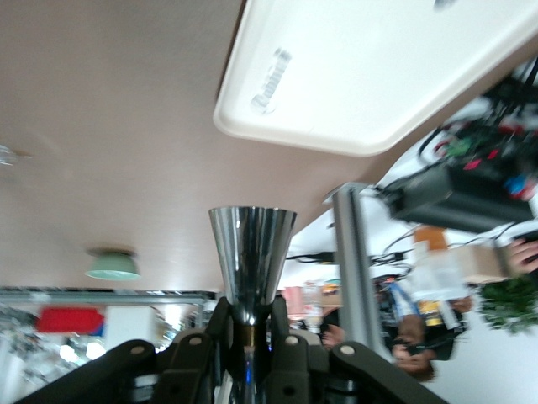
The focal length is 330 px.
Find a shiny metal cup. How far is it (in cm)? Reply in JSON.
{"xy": [253, 236], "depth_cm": 13.3}
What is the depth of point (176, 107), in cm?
34.4
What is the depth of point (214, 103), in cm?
34.0
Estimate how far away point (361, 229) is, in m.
0.504
